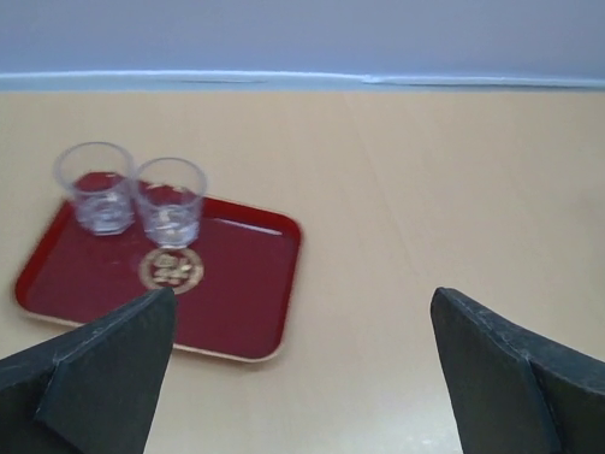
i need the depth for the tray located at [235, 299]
About 436 mm.
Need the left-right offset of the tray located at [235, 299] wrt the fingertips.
Left: 74 mm.
